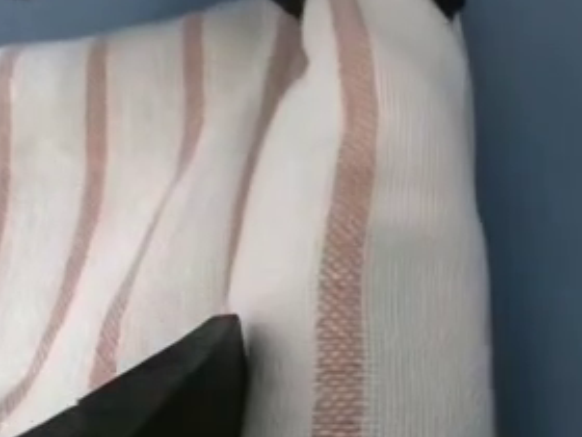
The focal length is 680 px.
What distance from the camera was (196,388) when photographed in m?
0.09

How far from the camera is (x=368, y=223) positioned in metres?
0.11

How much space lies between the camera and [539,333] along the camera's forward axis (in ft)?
0.45

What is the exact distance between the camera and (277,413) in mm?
100

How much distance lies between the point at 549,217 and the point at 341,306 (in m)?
0.07

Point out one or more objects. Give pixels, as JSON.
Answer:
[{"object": "towel", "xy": [331, 252]}]

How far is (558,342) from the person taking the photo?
0.13 meters

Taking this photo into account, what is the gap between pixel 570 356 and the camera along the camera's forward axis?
13.1 centimetres

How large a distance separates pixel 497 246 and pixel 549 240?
0.038 ft

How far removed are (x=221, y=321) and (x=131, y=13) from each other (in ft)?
0.54

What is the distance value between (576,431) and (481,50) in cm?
10.0

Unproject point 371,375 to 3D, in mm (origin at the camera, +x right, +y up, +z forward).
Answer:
(12, -23, 98)

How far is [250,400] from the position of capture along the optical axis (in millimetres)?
104

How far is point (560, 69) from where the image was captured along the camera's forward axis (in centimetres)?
16.1

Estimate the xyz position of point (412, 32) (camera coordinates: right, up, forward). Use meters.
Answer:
(0.024, 0.036, 0.132)
